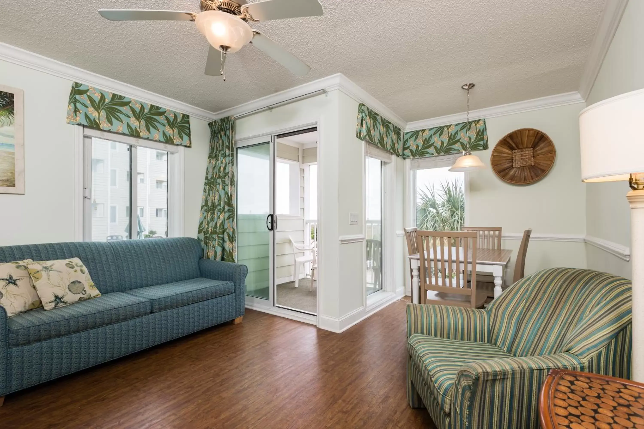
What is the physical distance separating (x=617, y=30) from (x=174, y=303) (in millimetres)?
3856

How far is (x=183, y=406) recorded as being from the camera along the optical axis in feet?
6.21

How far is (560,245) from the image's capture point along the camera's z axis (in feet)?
11.7

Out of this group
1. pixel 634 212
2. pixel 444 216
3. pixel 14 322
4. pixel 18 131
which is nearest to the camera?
pixel 634 212

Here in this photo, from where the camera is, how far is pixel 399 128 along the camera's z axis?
14.5 feet

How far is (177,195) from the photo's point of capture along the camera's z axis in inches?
149

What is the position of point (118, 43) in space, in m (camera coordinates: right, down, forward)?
(-1.55, -1.31, 2.41)

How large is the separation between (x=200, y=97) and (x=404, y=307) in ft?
11.5

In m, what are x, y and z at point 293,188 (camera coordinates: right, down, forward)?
(-0.49, -0.46, 5.48)

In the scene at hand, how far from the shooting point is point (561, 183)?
3572 mm

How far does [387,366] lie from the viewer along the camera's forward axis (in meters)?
2.40

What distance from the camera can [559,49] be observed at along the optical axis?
8.30ft

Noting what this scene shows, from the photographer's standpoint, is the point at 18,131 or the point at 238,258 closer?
the point at 18,131

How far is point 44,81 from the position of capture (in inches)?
107

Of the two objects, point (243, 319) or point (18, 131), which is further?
point (243, 319)

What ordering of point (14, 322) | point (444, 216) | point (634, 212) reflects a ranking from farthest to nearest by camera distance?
point (444, 216), point (14, 322), point (634, 212)

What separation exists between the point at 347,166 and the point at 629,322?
2.45 metres

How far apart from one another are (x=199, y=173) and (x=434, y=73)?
115 inches

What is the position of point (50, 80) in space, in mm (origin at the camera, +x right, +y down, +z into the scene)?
(-2357, -1164, 2740)

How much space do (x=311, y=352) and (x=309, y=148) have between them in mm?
3823

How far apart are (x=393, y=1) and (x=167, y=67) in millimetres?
1996

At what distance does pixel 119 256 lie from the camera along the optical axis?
2951 mm

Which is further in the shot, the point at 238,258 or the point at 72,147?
the point at 238,258
